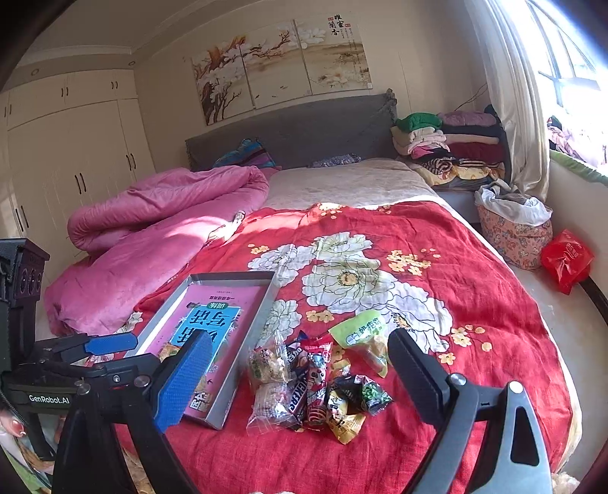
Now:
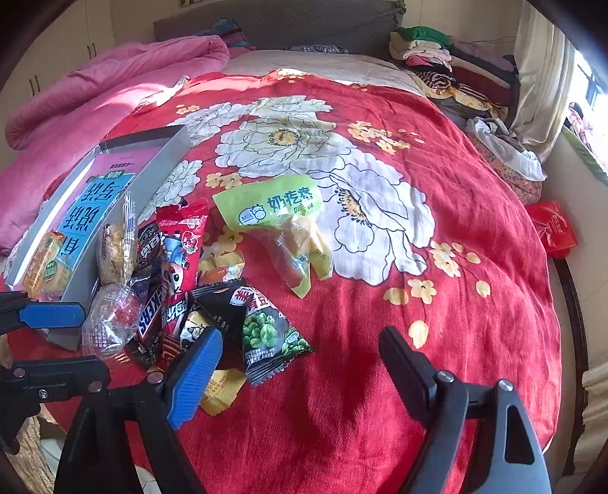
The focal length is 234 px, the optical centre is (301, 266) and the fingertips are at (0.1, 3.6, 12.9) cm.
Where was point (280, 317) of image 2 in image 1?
[377, 386]
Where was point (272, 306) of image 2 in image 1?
[373, 381]
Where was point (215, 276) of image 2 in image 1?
[338, 373]
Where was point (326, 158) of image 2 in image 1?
[381, 293]
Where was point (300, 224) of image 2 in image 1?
[379, 340]
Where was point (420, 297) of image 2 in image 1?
[446, 362]
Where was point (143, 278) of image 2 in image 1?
[291, 378]
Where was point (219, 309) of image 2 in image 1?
[348, 387]
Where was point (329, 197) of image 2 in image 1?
[388, 320]
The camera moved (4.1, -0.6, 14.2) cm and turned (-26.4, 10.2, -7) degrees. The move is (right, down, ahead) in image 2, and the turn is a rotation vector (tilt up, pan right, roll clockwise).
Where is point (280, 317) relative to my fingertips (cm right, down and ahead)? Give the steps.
Same point in image 1: (377, 386)
Lens distortion: too large to triangulate
Depth by eye ≈ 12.5 cm
Right of the camera = (x − centre x) × depth / focal length = (280 − 301) × 12.5 / 234 = -1.1 cm
Down from the camera = (y − centre y) × depth / focal length = (317 − 266) × 12.5 / 234 = 2.7 cm
Offset = (right, down, depth) − fingertips = (-1.1, 2.7, 12.5) − (0.1, 3.6, 12.9) = (-1.2, -0.9, -0.4) cm
If I closed now, would that point be between the fingertips? yes
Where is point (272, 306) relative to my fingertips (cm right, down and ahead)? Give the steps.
Same point in image 1: (373, 381)
Lens distortion: too large to triangulate
Depth by eye ≈ 12.6 cm
Right of the camera = (x − centre x) × depth / focal length = (272 − 301) × 12.6 / 234 = -1.6 cm
Down from the camera = (y − centre y) × depth / focal length = (306 − 266) × 12.6 / 234 = 2.2 cm
Offset = (right, down, depth) − fingertips = (-1.6, 2.2, 12.6) − (0.1, 3.6, 12.9) = (-1.7, -1.4, -0.3) cm
If I closed now, would that point be between the fingertips? maybe
